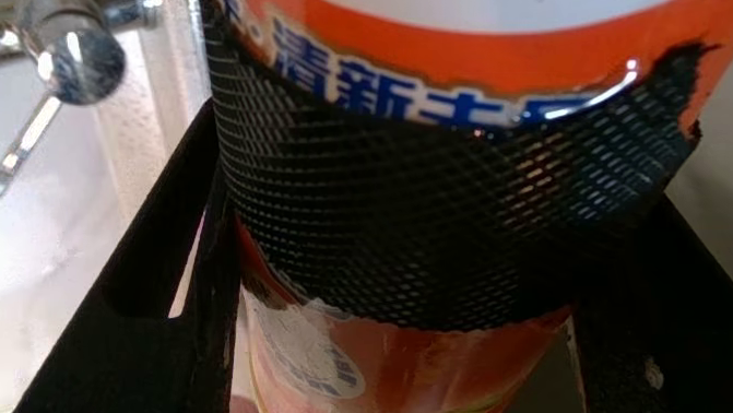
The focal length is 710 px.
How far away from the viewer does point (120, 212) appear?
1.960 ft

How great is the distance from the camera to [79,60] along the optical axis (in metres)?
0.365

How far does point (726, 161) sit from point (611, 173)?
1.178ft

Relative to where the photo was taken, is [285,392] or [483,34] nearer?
[483,34]

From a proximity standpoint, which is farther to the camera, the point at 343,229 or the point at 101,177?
the point at 101,177

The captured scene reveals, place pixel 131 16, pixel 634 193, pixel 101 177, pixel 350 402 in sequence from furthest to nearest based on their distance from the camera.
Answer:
pixel 101 177
pixel 131 16
pixel 350 402
pixel 634 193

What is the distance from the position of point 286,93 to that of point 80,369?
3.9 centimetres

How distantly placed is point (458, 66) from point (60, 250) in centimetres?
59.2

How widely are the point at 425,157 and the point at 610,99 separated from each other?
18mm

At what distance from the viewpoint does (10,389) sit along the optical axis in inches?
25.35

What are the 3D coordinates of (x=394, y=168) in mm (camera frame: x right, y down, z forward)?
(3, -4, 70)

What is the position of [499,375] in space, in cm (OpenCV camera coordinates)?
(1.9, 2.4, 10.7)

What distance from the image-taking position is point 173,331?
0.277 ft

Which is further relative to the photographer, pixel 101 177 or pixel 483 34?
pixel 101 177

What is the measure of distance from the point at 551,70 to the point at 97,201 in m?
0.569

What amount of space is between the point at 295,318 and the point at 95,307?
27mm

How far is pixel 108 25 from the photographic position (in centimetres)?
41.0

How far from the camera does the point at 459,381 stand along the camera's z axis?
0.104 metres

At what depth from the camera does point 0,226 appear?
0.544 meters

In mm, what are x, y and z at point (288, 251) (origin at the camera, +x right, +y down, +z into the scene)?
(-10, 5, 88)

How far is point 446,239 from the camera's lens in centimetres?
7.7

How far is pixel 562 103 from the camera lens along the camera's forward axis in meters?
0.064

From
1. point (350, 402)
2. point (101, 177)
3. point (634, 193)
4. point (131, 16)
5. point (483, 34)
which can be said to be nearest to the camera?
point (483, 34)
